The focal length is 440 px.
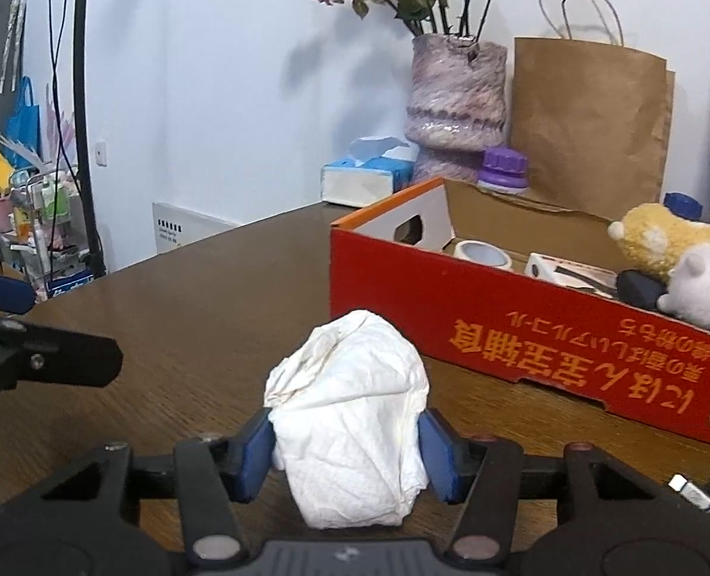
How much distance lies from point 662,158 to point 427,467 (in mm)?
506

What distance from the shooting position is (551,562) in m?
0.048

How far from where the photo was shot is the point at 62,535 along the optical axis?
47 millimetres

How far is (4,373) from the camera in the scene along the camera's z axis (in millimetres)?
91

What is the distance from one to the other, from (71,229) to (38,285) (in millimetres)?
292

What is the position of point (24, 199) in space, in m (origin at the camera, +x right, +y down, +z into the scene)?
(-1.259, -0.363, 1.324)

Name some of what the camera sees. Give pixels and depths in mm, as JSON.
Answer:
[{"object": "red box", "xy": [556, 355], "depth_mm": 230}, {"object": "wooden table", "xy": [205, 301], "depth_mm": 330}]

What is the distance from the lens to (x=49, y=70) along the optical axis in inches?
57.98

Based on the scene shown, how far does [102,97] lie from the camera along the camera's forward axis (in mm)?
1212

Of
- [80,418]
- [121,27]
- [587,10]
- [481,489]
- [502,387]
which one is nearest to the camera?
[481,489]

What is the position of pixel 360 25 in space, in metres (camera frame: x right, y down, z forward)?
(0.010, -0.447, 0.657)

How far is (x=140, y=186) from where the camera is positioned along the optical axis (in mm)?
1211

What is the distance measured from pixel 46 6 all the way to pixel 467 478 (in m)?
2.346

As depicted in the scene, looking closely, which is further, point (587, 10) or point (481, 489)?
point (587, 10)

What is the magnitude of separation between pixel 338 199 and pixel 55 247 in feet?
4.575

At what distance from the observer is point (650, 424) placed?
213 mm

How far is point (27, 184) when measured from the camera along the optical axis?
1255 mm

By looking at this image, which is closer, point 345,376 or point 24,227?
point 345,376
